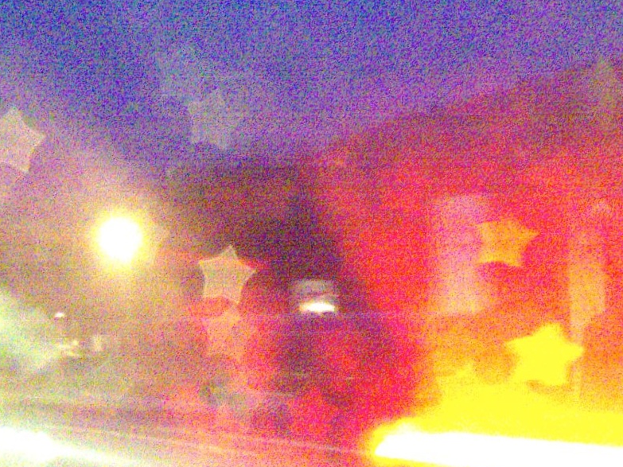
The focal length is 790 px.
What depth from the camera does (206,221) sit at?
5023cm

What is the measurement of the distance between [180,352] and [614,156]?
46810 millimetres

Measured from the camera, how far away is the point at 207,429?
1003 cm

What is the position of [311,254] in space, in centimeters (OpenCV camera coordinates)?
(-6, 117, 4447)

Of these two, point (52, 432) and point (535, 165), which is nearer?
point (52, 432)

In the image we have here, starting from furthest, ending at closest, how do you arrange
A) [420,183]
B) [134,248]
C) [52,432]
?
[134,248] > [420,183] > [52,432]

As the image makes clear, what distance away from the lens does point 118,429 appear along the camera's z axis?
1141 cm

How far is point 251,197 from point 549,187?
30.4 metres

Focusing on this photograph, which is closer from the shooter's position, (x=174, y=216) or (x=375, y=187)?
(x=375, y=187)

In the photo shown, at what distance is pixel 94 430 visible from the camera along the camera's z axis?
10.5 m

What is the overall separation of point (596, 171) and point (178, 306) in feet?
142

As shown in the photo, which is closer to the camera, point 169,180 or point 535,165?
point 169,180

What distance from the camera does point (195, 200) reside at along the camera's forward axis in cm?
4814

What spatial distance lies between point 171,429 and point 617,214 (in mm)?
8884

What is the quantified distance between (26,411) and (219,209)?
44.4 metres

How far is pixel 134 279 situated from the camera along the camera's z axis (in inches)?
1939

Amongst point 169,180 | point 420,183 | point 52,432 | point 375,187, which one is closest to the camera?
point 52,432

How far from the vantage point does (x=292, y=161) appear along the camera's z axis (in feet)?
201

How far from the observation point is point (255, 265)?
63813mm

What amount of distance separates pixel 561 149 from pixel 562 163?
6.16 feet

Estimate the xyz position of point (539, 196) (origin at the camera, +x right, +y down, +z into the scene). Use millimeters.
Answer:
(20167, -3126, 72283)

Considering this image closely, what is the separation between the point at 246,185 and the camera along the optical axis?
53140 mm

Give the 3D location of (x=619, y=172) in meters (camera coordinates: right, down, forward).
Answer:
(28.34, -5.37, 75.92)
